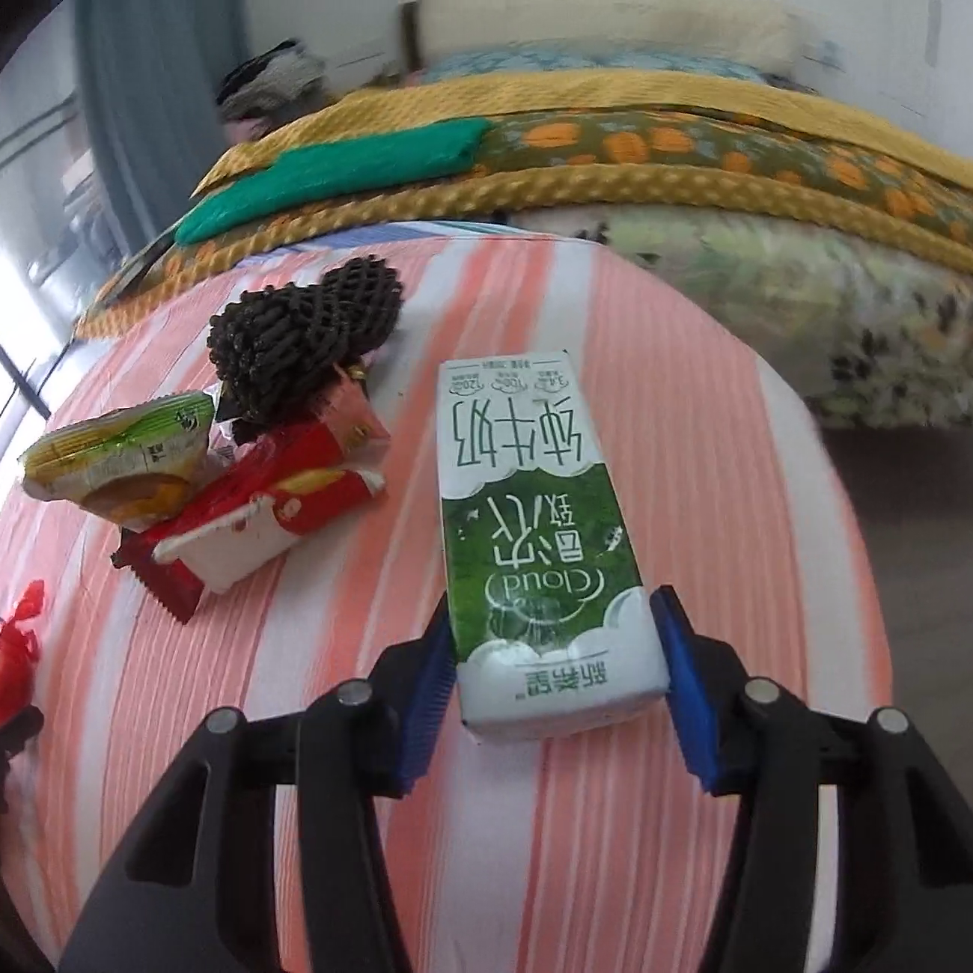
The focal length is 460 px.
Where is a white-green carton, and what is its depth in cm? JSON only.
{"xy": [555, 636], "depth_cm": 10.3}
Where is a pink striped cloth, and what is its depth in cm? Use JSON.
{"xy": [581, 852], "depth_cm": 10.5}
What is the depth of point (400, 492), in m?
0.177
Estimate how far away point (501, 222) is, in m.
0.356
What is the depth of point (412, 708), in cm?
7.5
